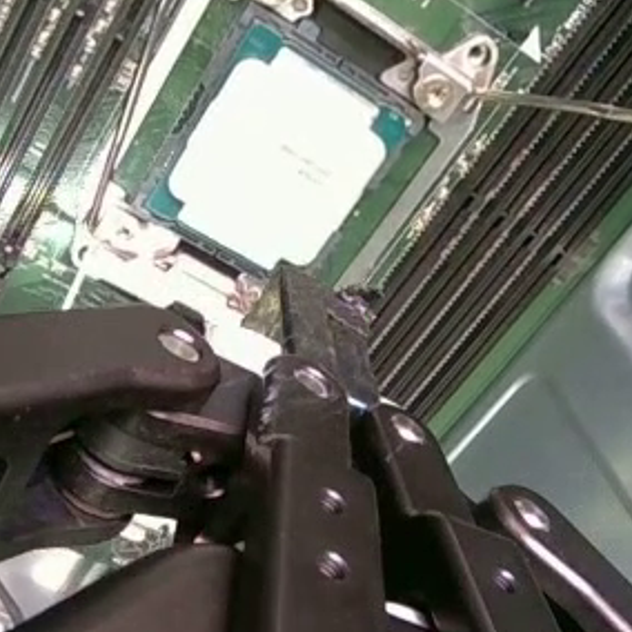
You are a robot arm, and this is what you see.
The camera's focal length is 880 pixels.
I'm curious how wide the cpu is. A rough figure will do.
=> 4 cm
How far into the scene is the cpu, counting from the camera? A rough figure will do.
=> 21 cm
